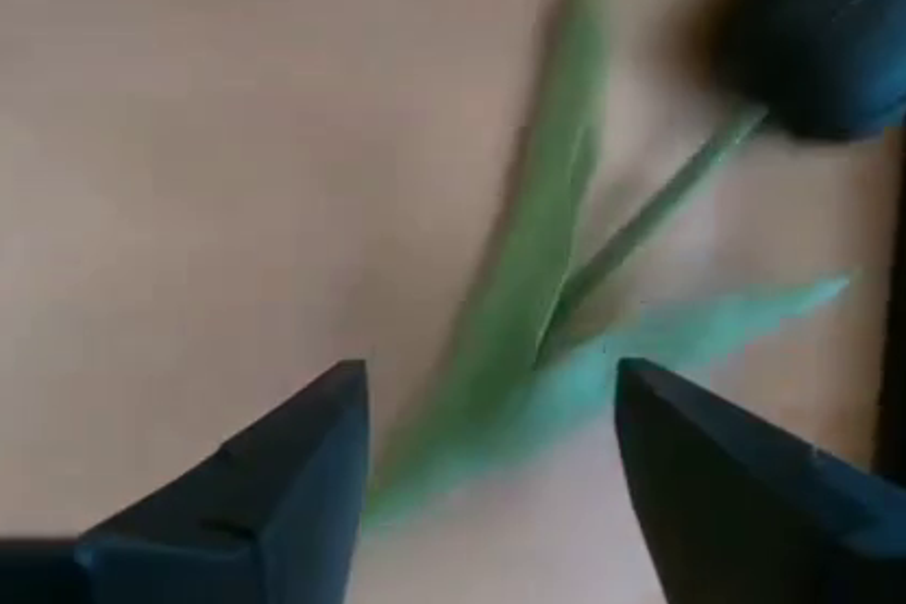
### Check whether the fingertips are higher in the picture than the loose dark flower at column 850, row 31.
No.

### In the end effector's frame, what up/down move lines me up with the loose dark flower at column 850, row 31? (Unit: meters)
For the arm to point straight at the loose dark flower at column 850, row 31, its up/down shift in the end effector's frame is 0.052 meters up.

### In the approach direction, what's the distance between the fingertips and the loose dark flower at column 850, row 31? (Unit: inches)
Close to 1.2 inches.

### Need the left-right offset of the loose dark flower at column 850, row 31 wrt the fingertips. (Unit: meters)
0.061 meters to the right to line up with the loose dark flower at column 850, row 31.

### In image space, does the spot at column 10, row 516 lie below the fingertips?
Yes.

